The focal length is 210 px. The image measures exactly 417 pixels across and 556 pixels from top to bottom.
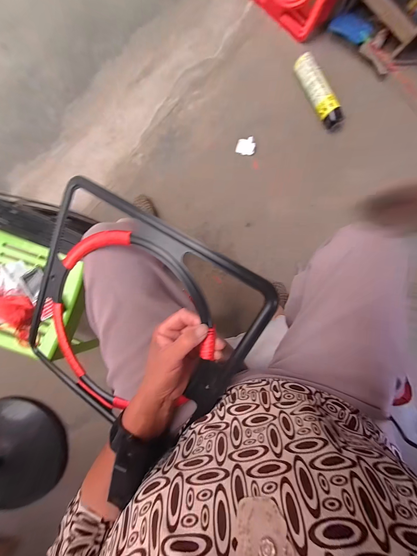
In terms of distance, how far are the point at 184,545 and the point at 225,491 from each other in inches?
1.82

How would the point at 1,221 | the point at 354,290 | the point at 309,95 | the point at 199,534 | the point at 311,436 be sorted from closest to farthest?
1. the point at 199,534
2. the point at 311,436
3. the point at 354,290
4. the point at 1,221
5. the point at 309,95

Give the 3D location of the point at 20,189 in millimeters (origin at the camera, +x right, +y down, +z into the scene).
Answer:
(-700, -328, 791)

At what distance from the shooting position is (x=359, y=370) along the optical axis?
1.141 ft

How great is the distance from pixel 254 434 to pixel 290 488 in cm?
6.4

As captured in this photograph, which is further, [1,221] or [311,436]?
[1,221]

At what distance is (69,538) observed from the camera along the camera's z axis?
248 mm

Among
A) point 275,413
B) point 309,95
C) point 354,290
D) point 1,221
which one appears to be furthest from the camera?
point 309,95

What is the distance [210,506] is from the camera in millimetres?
187

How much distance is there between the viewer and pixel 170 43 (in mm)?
847

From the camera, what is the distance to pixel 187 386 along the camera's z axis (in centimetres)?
29.2

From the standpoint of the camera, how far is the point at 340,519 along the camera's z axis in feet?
0.533

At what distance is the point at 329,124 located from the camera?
803 mm

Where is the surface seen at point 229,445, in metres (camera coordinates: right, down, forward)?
(0.024, 0.187, 0.236)

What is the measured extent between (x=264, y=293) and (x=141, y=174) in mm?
762

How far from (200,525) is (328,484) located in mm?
114

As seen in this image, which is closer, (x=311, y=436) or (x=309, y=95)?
(x=311, y=436)

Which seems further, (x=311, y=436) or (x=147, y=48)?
(x=147, y=48)

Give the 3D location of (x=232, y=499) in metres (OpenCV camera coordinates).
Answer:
(0.021, 0.196, 0.188)

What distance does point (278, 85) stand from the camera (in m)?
0.770

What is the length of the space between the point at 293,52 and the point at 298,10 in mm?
125

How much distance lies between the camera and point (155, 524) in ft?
0.613

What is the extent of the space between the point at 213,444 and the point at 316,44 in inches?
52.93
